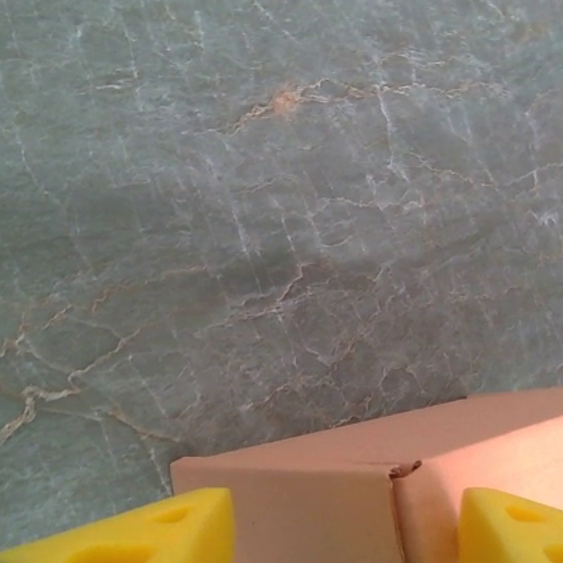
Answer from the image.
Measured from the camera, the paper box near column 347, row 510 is 10 centimeters away.
